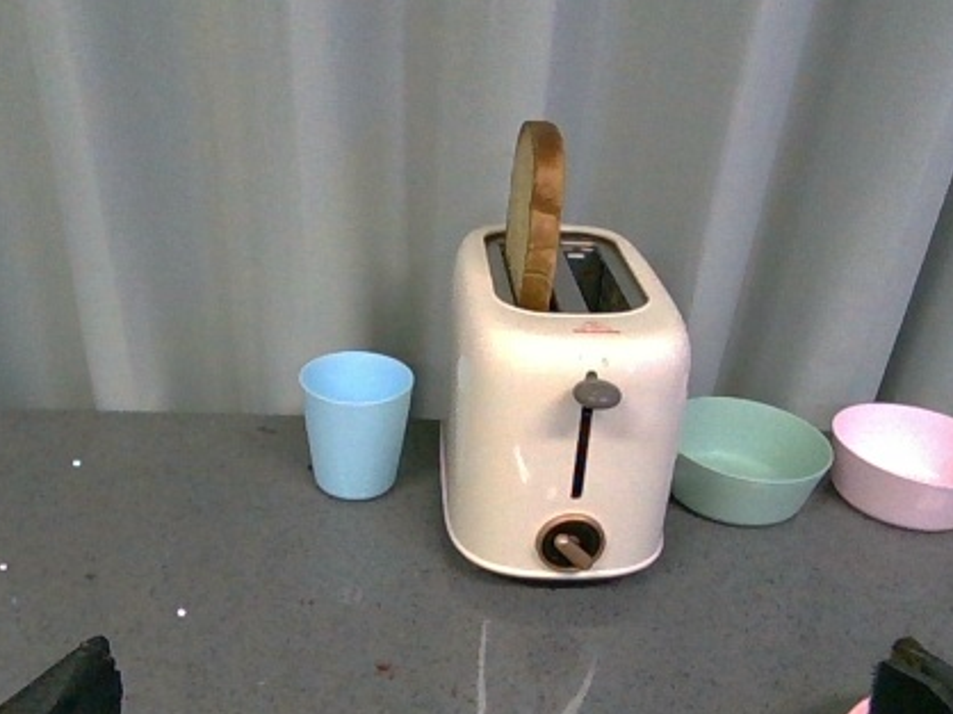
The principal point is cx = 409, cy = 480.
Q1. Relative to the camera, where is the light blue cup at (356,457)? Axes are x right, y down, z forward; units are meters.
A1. -0.036, -0.016, 0.623

